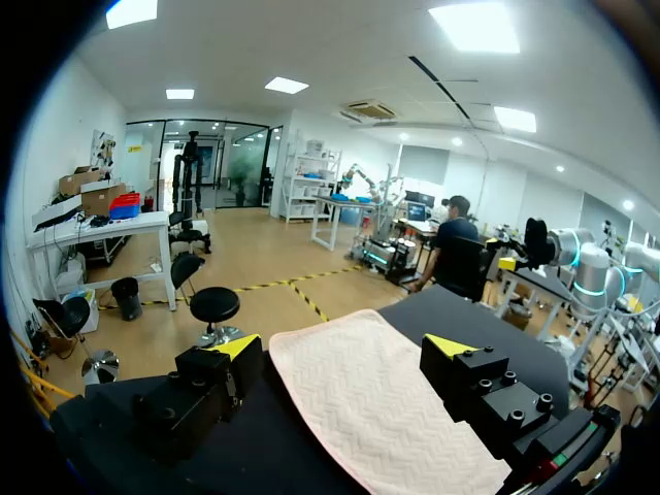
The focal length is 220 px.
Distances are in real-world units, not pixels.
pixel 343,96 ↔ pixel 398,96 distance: 0.82 m
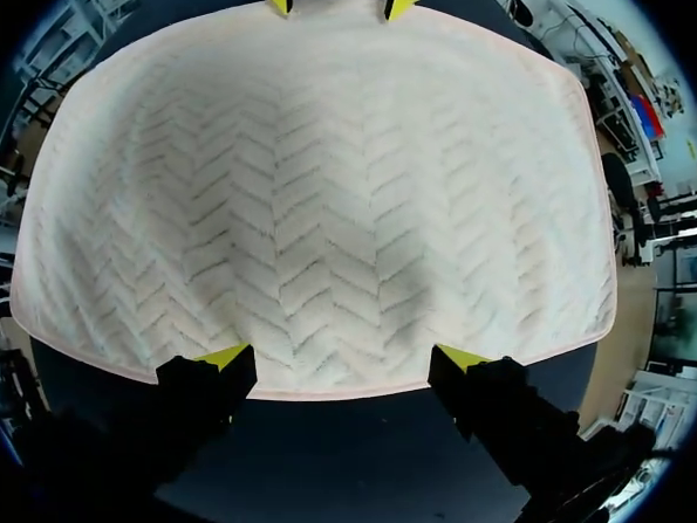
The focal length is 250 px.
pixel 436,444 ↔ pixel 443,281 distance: 0.11 m
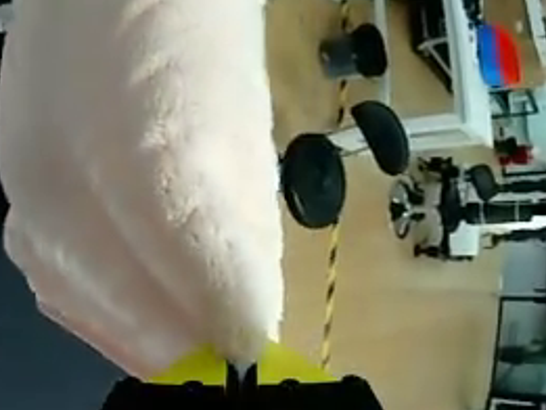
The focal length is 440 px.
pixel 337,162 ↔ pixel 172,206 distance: 1.30 m
